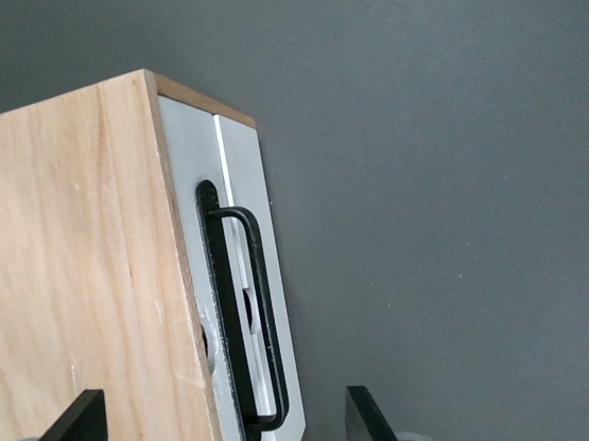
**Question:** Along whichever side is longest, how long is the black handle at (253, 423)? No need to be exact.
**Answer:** Roughly 17 cm.

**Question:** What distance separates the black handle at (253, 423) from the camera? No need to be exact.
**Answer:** Roughly 30 cm.

